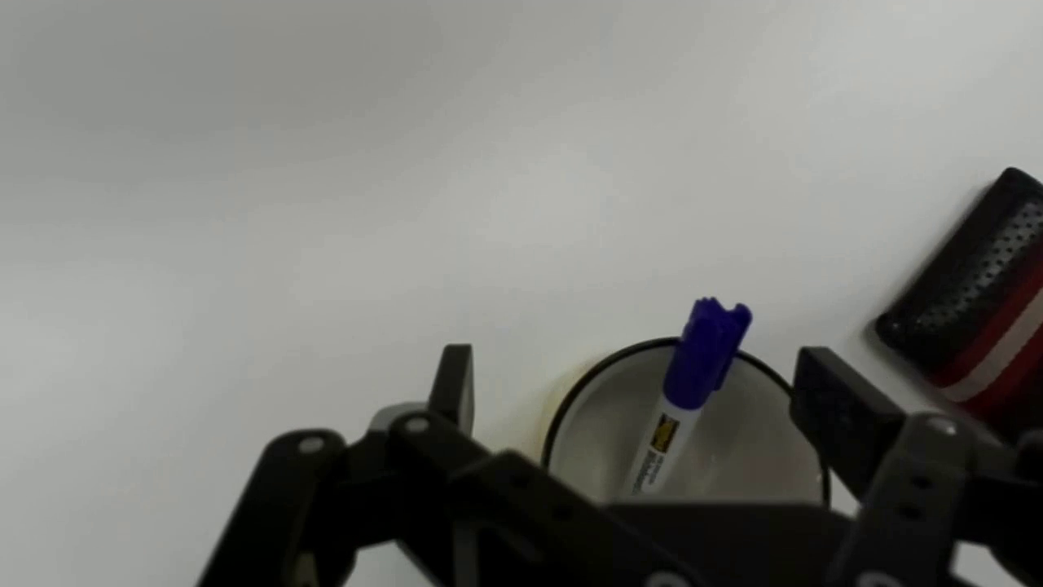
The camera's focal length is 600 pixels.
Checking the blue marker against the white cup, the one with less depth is the blue marker.
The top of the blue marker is 10.7 centimeters above the table.
